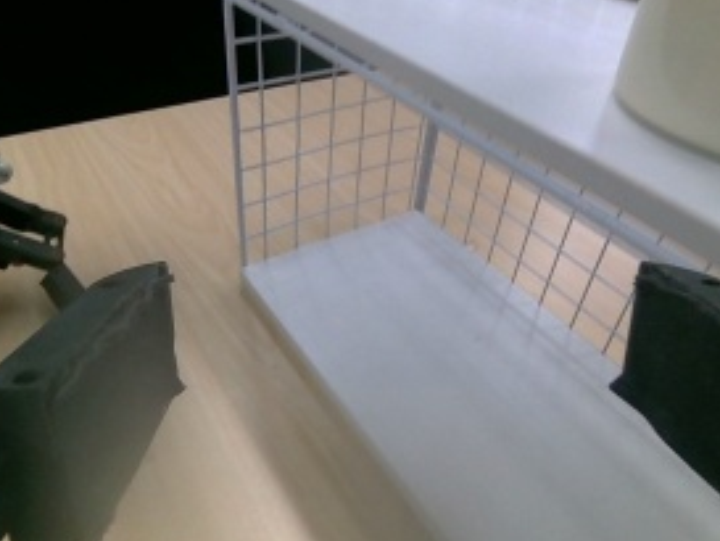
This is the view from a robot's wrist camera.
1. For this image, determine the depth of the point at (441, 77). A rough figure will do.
~7 inches
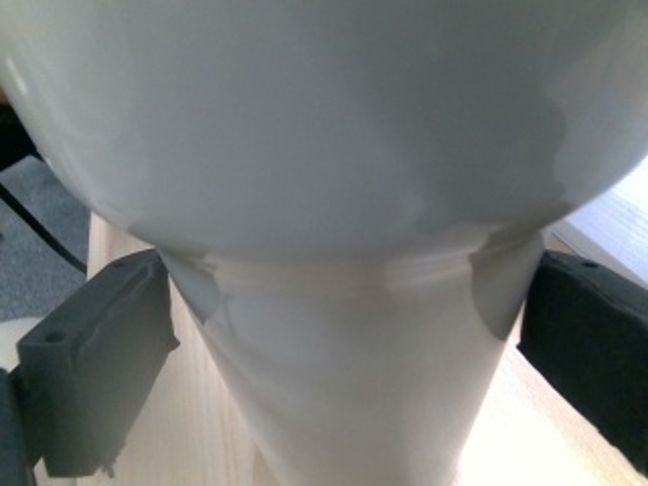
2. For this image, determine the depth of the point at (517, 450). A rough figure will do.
~6 inches
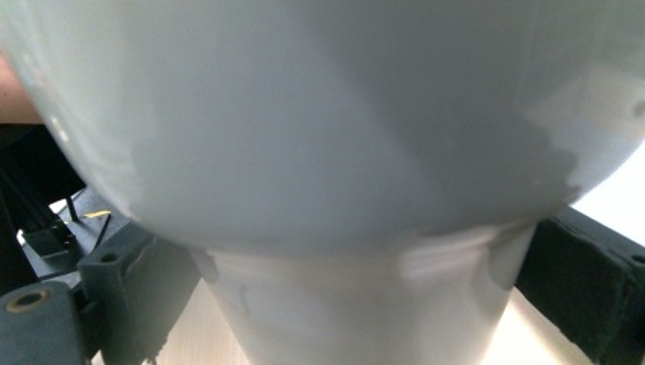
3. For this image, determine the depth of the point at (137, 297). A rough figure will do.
~3 inches
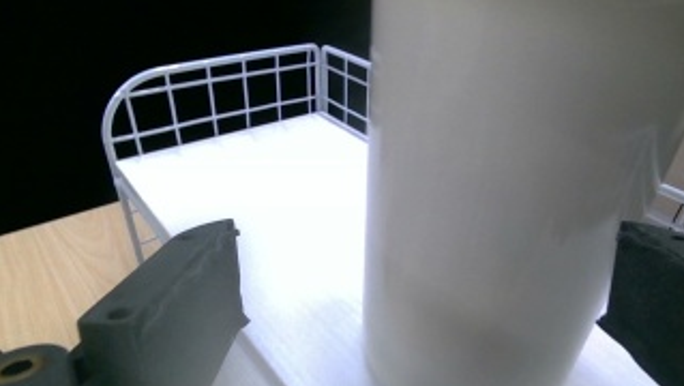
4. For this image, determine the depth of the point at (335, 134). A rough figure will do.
~13 inches
